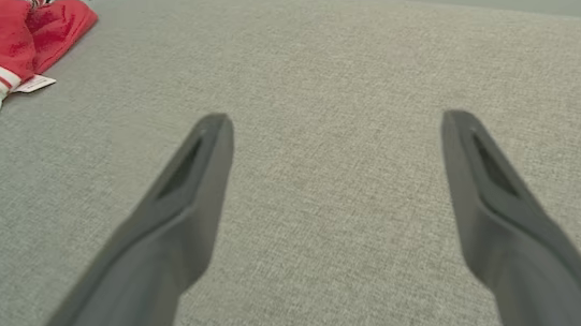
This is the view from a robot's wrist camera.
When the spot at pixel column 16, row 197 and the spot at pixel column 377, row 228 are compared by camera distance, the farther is the spot at pixel column 16, row 197.
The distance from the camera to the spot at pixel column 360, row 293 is 0.239 metres.
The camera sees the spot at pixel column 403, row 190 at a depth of 0.275 metres.
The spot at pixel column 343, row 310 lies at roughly 0.235 metres from the camera.
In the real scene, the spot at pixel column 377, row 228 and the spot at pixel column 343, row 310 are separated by 0.044 metres, point to point.
